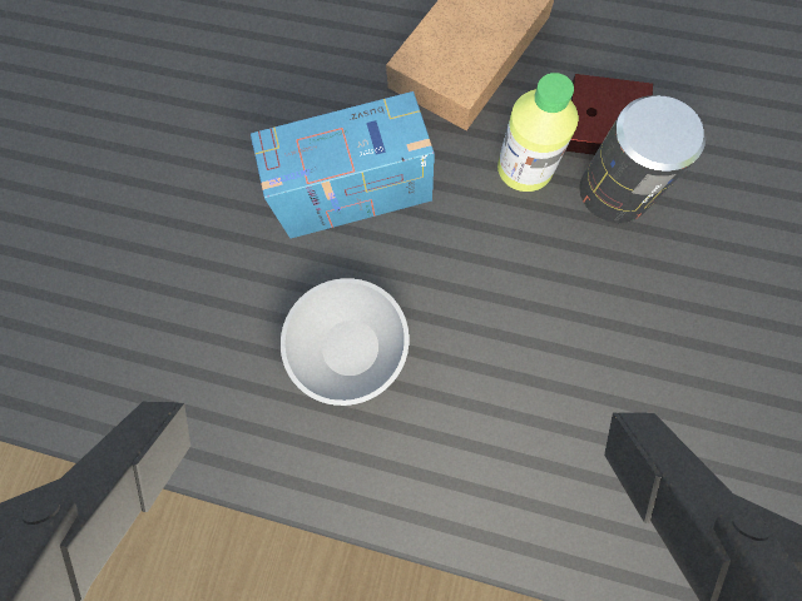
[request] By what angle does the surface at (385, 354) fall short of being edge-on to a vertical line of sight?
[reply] 41°.
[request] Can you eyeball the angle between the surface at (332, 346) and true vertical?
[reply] 90°.
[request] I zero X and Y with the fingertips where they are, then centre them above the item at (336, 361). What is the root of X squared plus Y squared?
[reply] 10.6 centimetres.
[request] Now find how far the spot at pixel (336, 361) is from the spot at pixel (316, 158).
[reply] 19.0 centimetres.
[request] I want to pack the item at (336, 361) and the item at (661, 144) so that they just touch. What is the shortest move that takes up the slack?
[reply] 22.4 centimetres.
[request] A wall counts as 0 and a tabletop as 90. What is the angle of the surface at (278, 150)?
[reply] 90°.
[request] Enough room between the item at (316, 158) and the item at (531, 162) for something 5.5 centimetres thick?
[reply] Yes.
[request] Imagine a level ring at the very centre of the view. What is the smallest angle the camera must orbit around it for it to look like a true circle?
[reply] 16°.
